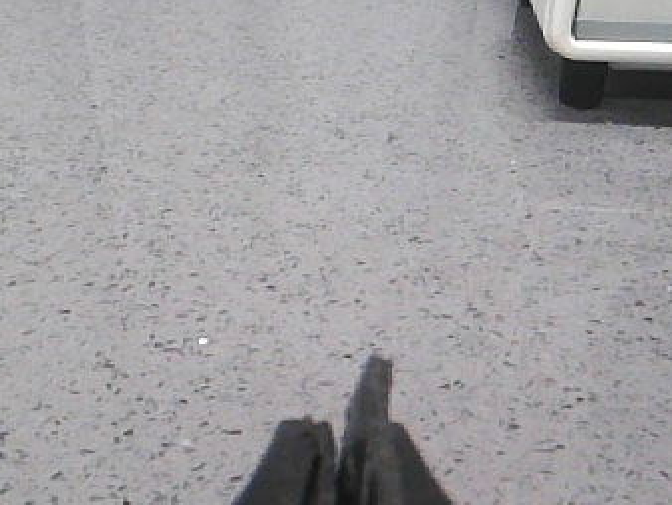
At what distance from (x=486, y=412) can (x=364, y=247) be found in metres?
0.080

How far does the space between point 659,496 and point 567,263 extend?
9.4 centimetres

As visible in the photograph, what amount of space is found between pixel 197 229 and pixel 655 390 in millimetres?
140

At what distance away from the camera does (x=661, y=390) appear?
0.229 meters

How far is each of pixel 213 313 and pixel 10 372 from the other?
0.052 metres

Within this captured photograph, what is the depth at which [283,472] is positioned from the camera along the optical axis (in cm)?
10.4

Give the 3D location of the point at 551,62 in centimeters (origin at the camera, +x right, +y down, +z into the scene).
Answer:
(9.6, -8.4, 43.4)

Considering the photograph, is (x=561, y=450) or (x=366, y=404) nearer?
(x=366, y=404)

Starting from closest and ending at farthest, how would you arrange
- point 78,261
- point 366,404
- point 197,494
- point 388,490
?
1. point 388,490
2. point 366,404
3. point 197,494
4. point 78,261

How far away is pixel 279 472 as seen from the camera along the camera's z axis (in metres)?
0.104

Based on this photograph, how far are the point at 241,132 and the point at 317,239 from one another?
8.7 centimetres

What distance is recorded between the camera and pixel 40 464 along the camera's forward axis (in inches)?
8.06

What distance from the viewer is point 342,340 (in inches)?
9.65

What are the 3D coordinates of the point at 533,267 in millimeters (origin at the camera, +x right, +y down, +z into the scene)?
(57, 4, 279)

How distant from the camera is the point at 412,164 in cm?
34.0

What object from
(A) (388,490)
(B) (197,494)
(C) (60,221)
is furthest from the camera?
(C) (60,221)

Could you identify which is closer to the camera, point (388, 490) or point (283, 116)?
point (388, 490)

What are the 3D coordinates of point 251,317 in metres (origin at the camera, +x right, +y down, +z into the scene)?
(-0.022, 0.017, 0.254)

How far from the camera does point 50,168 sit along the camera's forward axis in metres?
0.331

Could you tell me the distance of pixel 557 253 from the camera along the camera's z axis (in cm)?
28.6

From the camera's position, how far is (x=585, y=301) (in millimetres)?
263

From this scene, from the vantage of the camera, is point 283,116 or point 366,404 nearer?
point 366,404

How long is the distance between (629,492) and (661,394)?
36 millimetres
